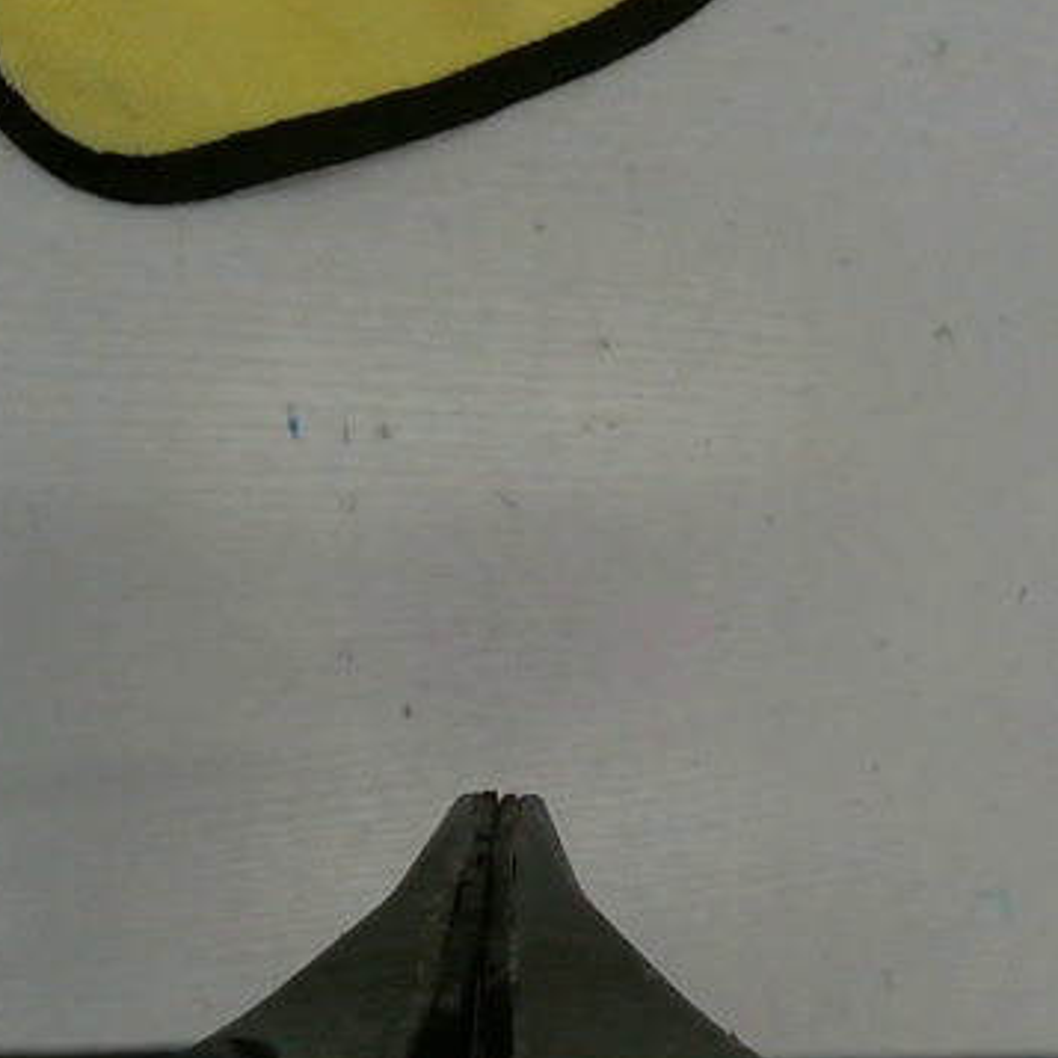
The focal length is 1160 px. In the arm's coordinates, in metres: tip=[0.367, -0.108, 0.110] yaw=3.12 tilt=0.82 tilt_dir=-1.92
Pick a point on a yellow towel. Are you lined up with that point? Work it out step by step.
Yellow towel: pixel (164, 42)
Going straight down, the gripper lands at: (369, 696)
Error right in the image: about -0.039 m
Error up in the image: about 0.124 m
Image right, in the arm's axes = (cos(yaw), sin(yaw)) = (cos(3.12), sin(3.12)) = (-1.000, 0.022)
Image up, in the arm's axes = (-sin(yaw), cos(yaw)) = (-0.022, -1.000)
Move = error right * image right + error up * image up = -0.039 * (-1.000, 0.022) + 0.124 * (-0.022, -1.000) = (0.036, -0.125) m
Goal = tip + move = (0.367, -0.108) + (0.036, -0.125) = (0.403, -0.233) m
Length of the move = sqrt(0.036^2 + (-0.125)^2) = 0.130 m
Lined up (within 0.02 m)? 0.130 >= 0.02, so no
